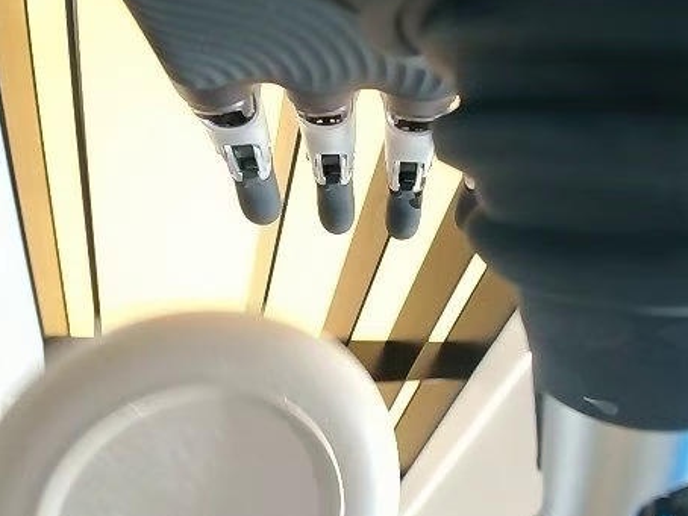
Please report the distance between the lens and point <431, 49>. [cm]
6.7 centimetres
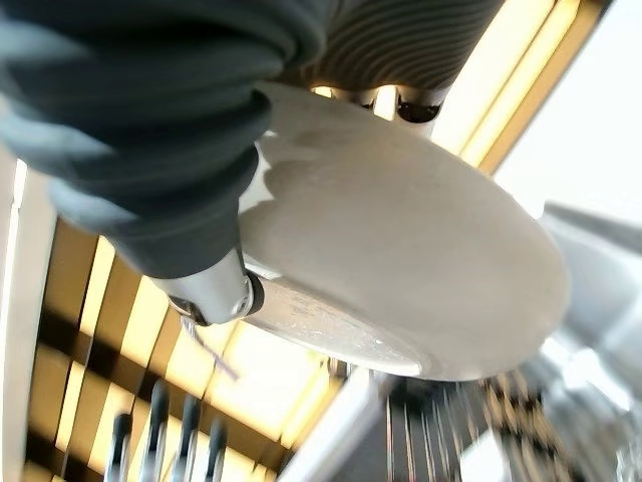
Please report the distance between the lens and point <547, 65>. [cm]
82.6 centimetres
